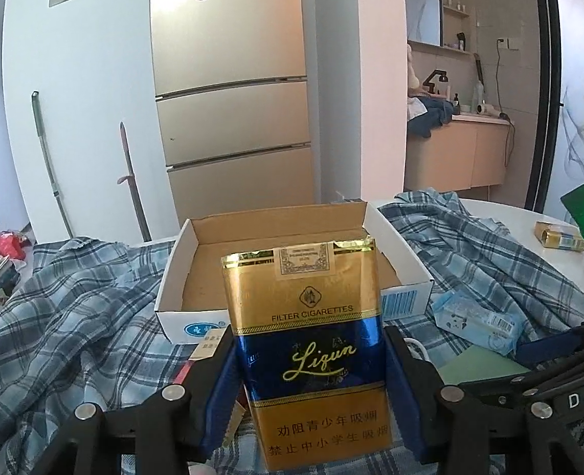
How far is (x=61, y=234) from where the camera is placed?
55.40 inches

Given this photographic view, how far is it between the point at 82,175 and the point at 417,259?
5.390 feet

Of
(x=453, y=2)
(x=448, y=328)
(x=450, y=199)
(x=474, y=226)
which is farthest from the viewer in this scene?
(x=453, y=2)

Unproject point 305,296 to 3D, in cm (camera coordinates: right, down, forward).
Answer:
(0.4, 2.0, 10.7)

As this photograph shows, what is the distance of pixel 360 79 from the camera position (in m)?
1.153

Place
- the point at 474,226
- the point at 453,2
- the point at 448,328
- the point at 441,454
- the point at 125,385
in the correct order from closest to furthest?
the point at 441,454
the point at 125,385
the point at 448,328
the point at 474,226
the point at 453,2

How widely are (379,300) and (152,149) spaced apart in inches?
62.00

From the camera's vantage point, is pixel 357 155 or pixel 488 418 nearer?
pixel 488 418

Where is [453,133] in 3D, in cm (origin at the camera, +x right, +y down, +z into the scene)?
(79.0, -52.7, 135.3)

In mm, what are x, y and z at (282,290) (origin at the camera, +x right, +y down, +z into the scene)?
(-3, 18, 107)

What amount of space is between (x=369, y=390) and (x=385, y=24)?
140.3cm

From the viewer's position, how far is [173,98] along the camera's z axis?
0.920 metres

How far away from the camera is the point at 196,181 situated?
1.059 metres

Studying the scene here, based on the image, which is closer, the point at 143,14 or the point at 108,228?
the point at 143,14

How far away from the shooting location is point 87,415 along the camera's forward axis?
0.200 feet

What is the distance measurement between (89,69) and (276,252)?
1652 millimetres

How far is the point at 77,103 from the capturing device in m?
1.186

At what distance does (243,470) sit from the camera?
15.2cm

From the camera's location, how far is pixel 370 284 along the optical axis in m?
0.109

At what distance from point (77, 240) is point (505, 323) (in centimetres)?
52.0

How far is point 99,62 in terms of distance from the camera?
3.748 ft

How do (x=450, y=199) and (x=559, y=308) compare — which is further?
(x=450, y=199)

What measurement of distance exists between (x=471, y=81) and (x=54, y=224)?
2762 millimetres
